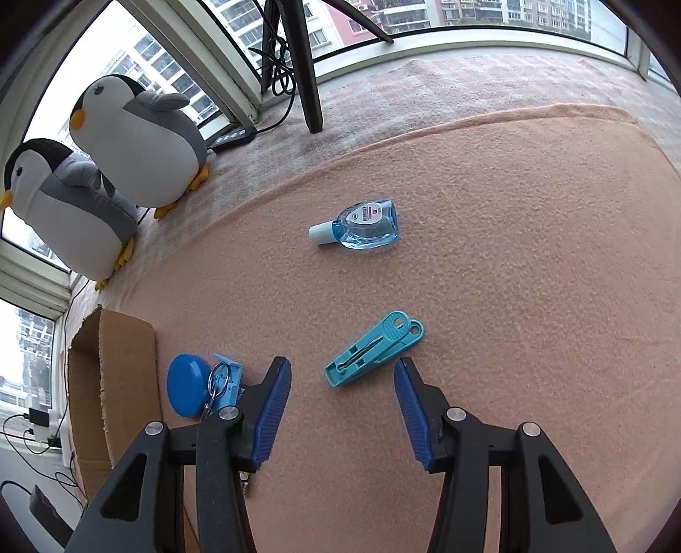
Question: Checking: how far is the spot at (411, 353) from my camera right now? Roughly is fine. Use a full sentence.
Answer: The camera is separated from the spot at (411, 353) by 13 cm.

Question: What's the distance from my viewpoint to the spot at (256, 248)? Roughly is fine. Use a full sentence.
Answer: From the lens, the spot at (256, 248) is about 19 cm away.

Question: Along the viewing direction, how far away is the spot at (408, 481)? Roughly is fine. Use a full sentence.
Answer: The range from the camera to the spot at (408, 481) is 11 cm.

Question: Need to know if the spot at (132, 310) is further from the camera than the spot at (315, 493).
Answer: Yes.

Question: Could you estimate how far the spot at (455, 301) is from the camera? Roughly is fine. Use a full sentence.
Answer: Seen from the camera, the spot at (455, 301) lies at a depth of 13 cm.

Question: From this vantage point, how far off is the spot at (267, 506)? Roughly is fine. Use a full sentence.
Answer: The distance between the camera and the spot at (267, 506) comes out to 13 cm.

